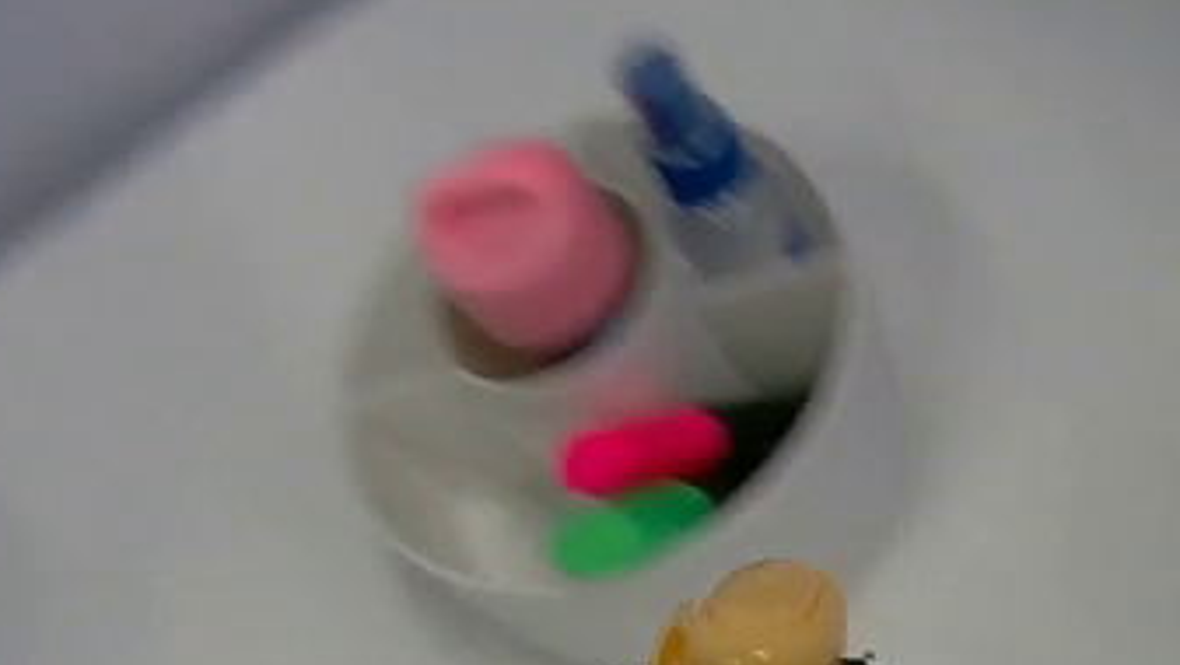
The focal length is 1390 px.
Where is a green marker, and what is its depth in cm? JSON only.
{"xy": [625, 533], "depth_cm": 32.2}
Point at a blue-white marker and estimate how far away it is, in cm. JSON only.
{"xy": [740, 225], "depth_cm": 34.5}
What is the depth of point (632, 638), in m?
0.367
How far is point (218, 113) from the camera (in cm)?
58.5
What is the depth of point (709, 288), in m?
0.353
